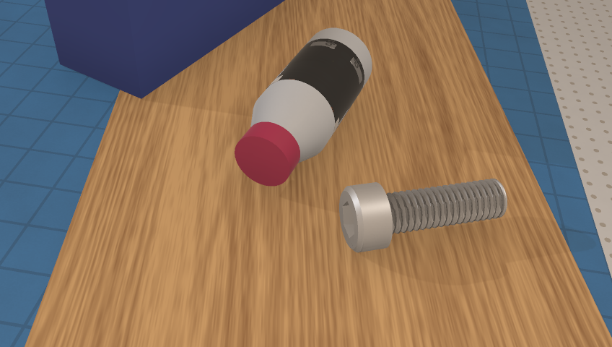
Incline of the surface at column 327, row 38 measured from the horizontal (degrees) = 11°
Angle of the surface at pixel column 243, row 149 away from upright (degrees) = 0°
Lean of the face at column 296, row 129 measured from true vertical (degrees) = 44°
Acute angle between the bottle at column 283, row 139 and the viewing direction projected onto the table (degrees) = 20°
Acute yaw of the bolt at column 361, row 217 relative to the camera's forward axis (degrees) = 72°
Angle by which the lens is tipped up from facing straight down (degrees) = 49°
